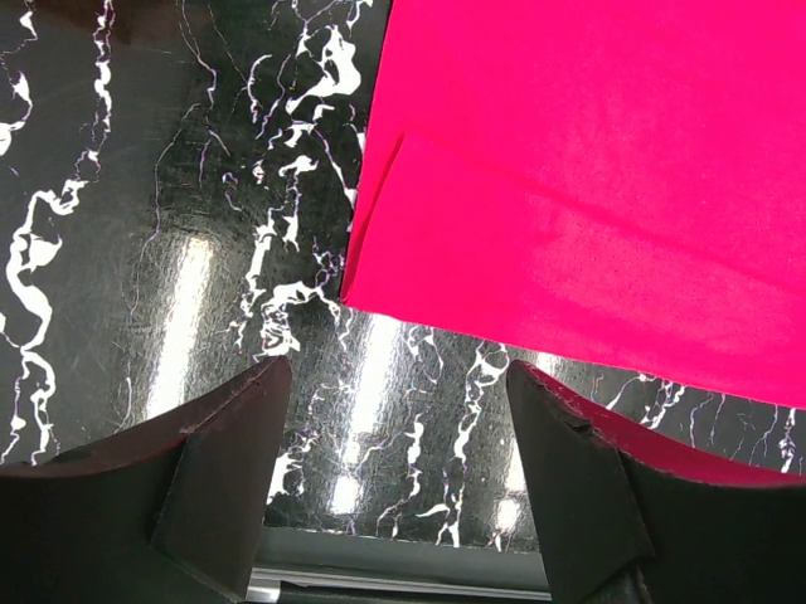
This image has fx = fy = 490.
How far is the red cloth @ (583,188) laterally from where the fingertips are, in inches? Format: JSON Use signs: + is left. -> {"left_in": -4.8}
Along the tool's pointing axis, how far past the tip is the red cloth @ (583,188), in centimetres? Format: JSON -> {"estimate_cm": 19.8}
